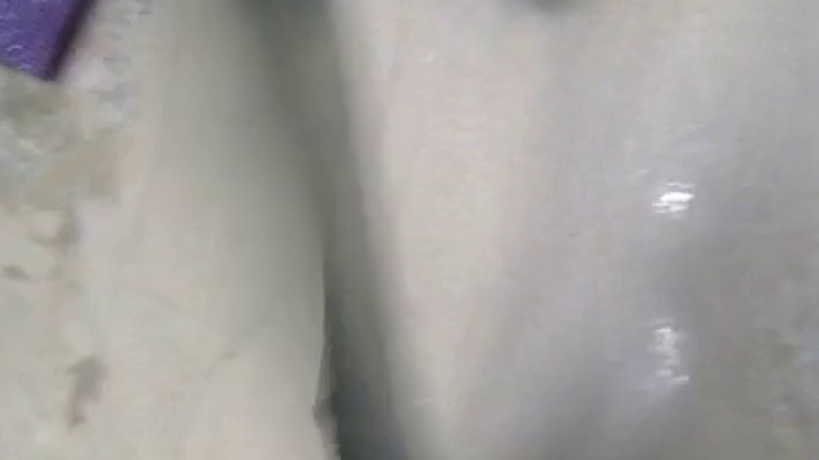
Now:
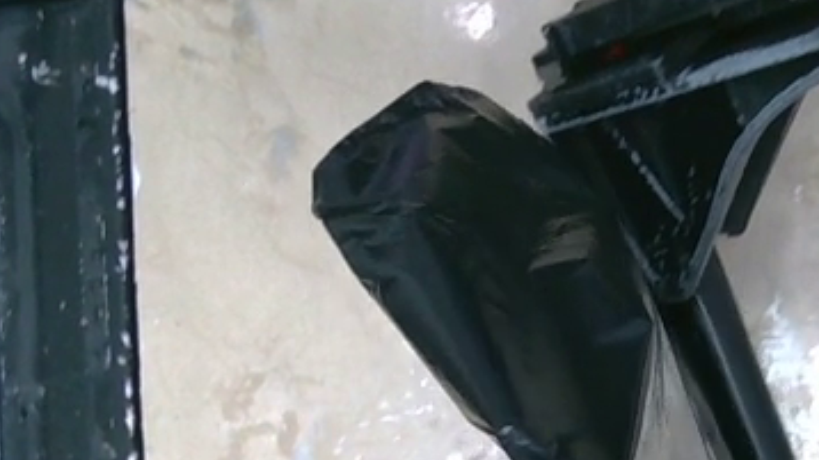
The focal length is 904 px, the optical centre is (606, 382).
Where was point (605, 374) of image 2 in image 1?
moved
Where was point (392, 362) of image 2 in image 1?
out of view
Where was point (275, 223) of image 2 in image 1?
out of view
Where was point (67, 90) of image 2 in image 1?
out of view
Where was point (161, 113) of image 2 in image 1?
out of view
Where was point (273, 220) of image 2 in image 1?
out of view
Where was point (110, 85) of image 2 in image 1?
out of view
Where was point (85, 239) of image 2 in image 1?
out of view
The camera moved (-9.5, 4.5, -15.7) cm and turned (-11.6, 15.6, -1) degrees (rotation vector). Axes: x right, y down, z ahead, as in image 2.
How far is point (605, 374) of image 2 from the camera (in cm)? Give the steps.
Same point in image 1: it moved, so can't triangulate
Estimated depth ≈ 11.7 cm
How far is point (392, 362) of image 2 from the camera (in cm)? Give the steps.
Same point in image 1: out of view, so can't triangulate
Estimated depth ≈ 36.9 cm
